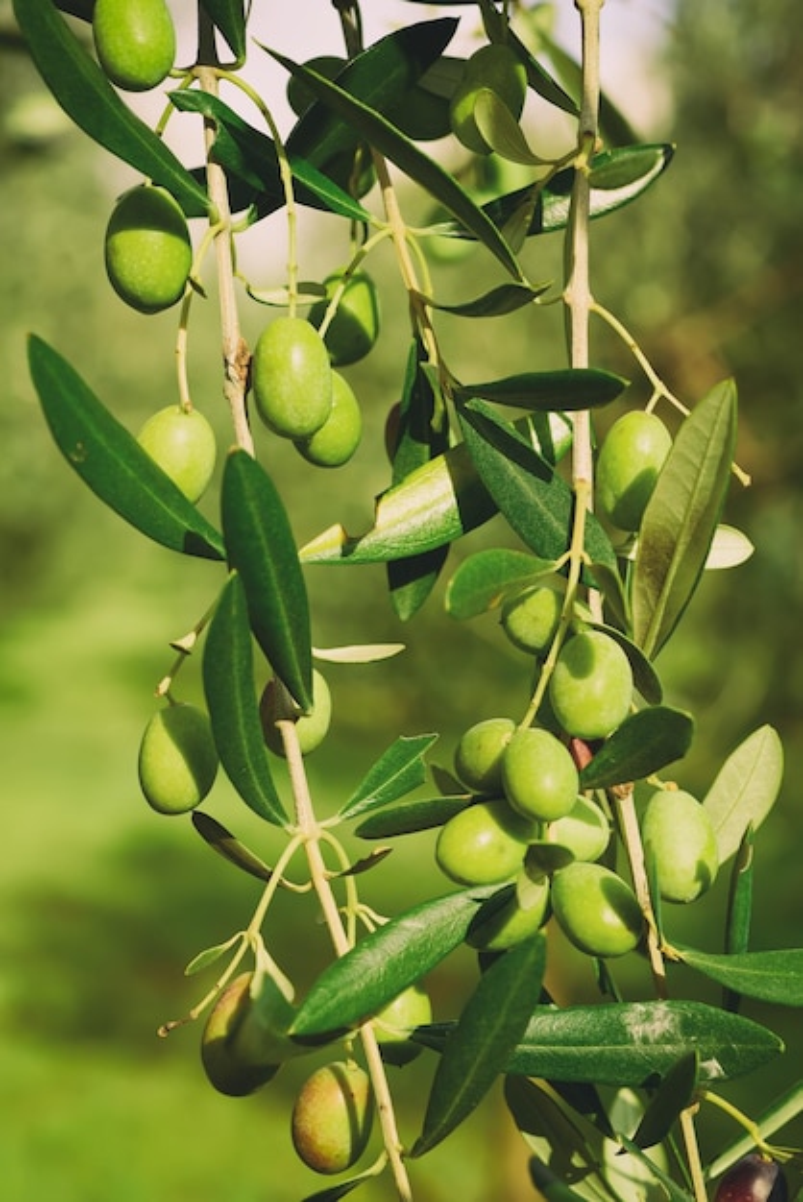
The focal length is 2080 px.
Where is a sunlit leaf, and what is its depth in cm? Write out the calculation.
Pixel: (682, 517)
Edges: (644, 651), (725, 383)
Span in the image = √((725 − 644)² + (651 − 383)²) = 280 px
Physical span ≈ 4.7 cm
Distance = focal length × physical span ÷ span in the image = 2080 × 4.7 ÷ 280 = 34.9 cm
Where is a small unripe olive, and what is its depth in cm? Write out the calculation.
Pixel: (148, 248)
Edges: (145, 185), (150, 312)
Span in the image = √((150 − 145)² + (312 − 185)²) = 127 px
Physical span ≈ 2.2 cm
Distance = focal length × physical span ÷ span in the image = 2080 × 2.2 ÷ 127 = 36.0 cm
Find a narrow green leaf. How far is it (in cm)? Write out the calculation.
Pixel: (640, 1043)
Edges: (417, 1035), (778, 1039)
Span in the image = √((778 − 417)² + (1039 − 1035)²) = 361 px
Physical span ≈ 6.2 cm
Distance = focal length × physical span ÷ span in the image = 2080 × 6.2 ÷ 361 = 35.7 cm
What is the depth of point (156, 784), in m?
0.371
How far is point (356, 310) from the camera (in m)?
0.404
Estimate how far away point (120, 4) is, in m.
0.357
